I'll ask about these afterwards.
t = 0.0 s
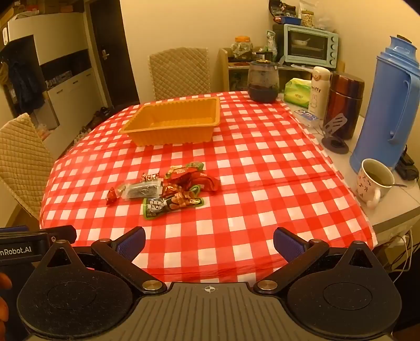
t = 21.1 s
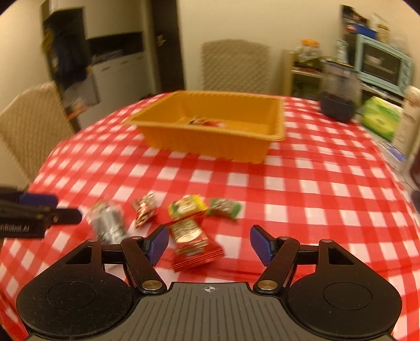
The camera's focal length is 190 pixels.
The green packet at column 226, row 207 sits 23.2cm from the camera.
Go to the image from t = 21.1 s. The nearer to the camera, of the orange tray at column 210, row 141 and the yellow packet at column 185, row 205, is the yellow packet.
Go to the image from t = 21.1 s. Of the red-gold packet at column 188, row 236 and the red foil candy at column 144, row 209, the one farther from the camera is the red foil candy.
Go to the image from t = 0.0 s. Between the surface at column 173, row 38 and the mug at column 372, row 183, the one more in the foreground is the mug at column 372, row 183.
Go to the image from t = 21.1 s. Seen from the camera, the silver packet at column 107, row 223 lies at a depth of 21.1cm.
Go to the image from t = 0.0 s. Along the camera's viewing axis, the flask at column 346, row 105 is 43.2cm out.
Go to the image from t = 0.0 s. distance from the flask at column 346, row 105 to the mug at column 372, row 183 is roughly 28.2cm
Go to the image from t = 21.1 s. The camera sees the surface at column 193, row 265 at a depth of 17.3cm.
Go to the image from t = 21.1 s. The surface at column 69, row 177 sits 32.0cm from the camera.
